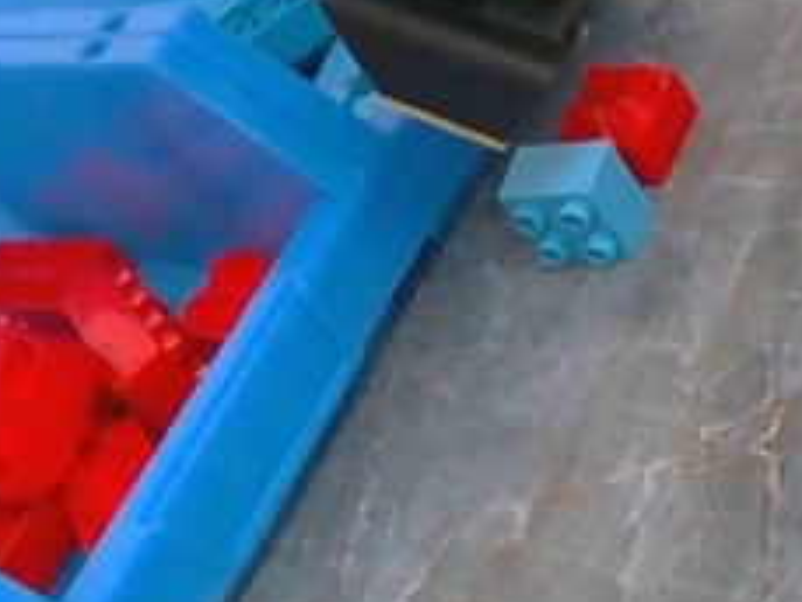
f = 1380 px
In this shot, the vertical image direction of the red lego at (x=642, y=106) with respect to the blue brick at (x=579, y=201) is up.
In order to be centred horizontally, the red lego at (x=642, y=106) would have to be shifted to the left.
